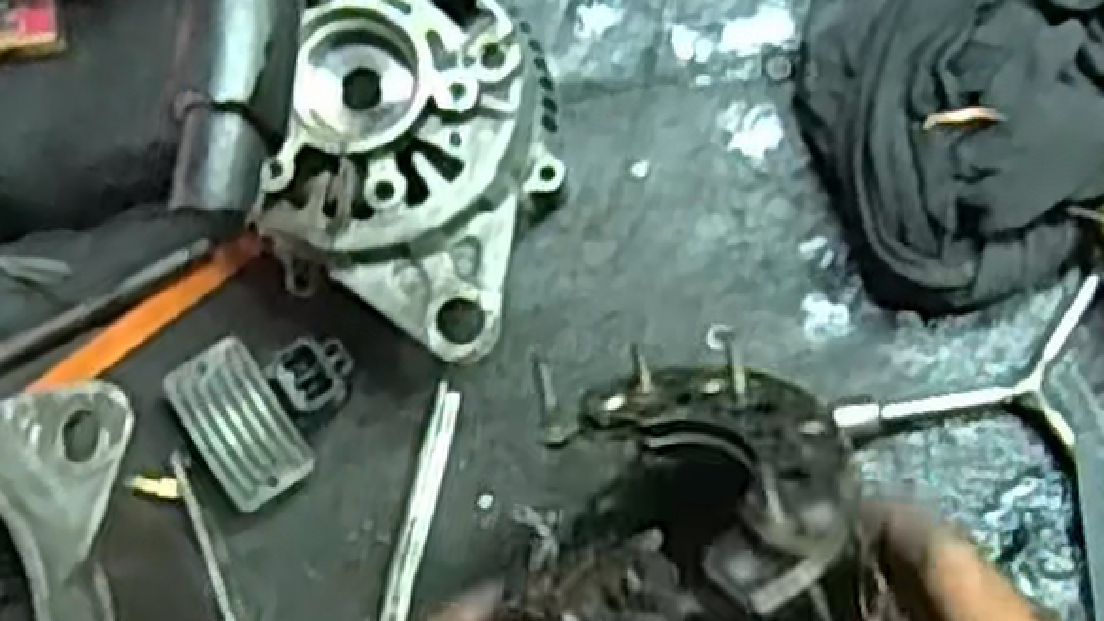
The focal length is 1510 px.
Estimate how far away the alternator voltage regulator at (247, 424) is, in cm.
57.1
